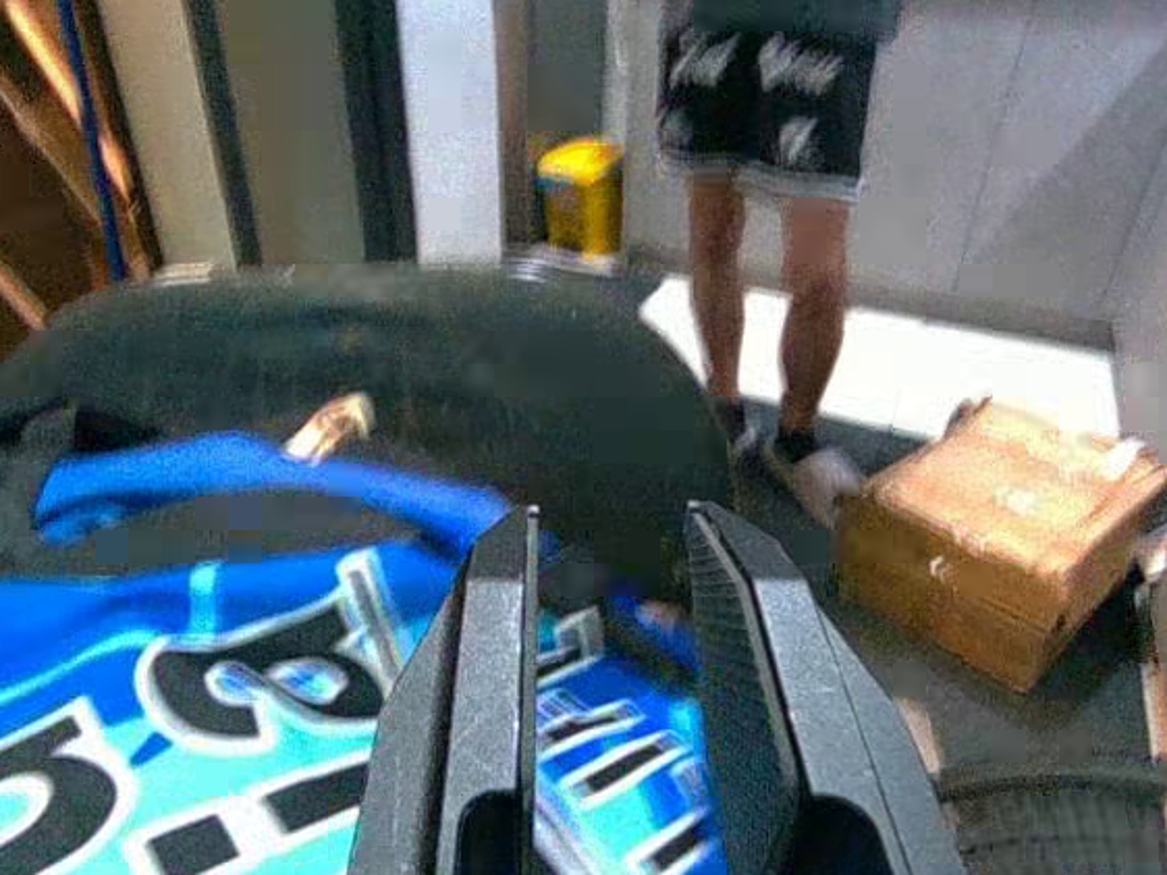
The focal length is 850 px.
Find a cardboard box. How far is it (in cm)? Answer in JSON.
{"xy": [1008, 537], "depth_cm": 102.8}
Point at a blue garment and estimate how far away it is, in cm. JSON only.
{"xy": [177, 761], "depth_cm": 16.8}
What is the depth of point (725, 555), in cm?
9.7
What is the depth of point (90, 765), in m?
0.168
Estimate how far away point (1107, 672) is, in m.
1.056
